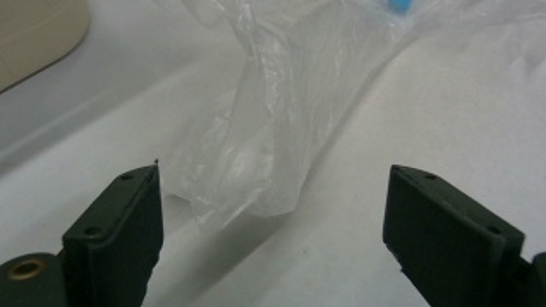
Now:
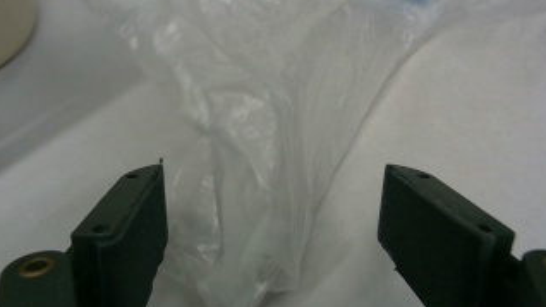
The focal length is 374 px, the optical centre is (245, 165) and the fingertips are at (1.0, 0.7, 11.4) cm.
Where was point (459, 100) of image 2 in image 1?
[434, 92]
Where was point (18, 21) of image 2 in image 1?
[78, 23]
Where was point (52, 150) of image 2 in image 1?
[99, 126]
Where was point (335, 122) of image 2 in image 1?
[331, 104]
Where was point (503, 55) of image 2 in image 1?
[470, 59]
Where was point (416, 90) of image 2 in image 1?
[398, 82]
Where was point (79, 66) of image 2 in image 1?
[123, 60]
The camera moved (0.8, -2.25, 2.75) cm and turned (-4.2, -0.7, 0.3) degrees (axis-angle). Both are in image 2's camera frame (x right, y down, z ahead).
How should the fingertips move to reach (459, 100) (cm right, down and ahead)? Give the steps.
Match in image 1: (434, 92)
Lens distortion: small
With the camera's turn undone = (434, 92) rotated by (4.2, 0.7, -0.3) degrees = (443, 61)
Shift in y = 61 - 100 = -39 px
Pixels from centre = 61 - 165 = -104 px
Depth = (focal length * move down - pixels from centre * move ahead) / shift = (374 * (-2.25) - (-104) * 2.75) / (-39) = (-841.5 - (-286)) / (-39) = -555.5 / (-39) = 14.2 cm
Right of the camera = (x - centre x) * depth / focal length = (459 - 245) * 14.2 / 374 = 8.1 cm
Down from the camera = (y - centre y) * depth / focal length = (100 - 165) * 14.2 / 374 = -2.5 cm
From the fingertips = (right, down, depth) - fingertips = (8.1, -2.5, 14.2) - (1.0, 0.7, 11.4) = (7.1, -3.2, 2.8) cm
Between the fingers? no
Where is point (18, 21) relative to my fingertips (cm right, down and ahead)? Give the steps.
Match in image 1: (78, 23)
Lens distortion: small
With the camera's turn undone = (78, 23) rotated by (4.2, 0.7, -0.3) degrees = (78, -8)
Shift in x = 78 - 18 = 60 px
Pixels from centre = 78 - 245 = -167 px
Depth = (focal length * move right - pixels from centre * move ahead) / shift = (374 * 0.8 - (-167) * 2.75) / 60 = (299.2 - (-459.25)) / 60 = 758.45 / 60 = 12.6 cm
Right of the camera = (x - centre x) * depth / focal length = (18 - 245) * 12.6 / 374 = -7.6 cm
Down from the camera = (y - centre y) * depth / focal length = (21 - 165) * 12.6 / 374 = -4.9 cm
From the fingertips = (right, down, depth) - fingertips = (-7.6, -4.9, 12.6) - (1.0, 0.7, 11.4) = (-8.6, -5.6, 1.2) cm
Between the fingers? no
